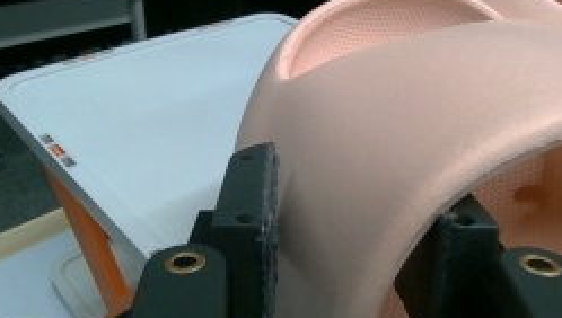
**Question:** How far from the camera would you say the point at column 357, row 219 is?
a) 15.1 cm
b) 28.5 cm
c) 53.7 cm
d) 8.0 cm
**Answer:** d

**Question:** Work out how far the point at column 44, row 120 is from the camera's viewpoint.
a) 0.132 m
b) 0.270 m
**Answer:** b

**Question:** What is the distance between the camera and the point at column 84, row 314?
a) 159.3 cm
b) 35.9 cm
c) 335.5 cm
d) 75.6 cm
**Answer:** b

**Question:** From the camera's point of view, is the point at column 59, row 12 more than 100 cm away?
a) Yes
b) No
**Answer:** a

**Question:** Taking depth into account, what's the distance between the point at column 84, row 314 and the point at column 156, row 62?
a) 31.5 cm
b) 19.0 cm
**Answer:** b

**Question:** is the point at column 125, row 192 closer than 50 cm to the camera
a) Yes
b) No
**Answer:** a

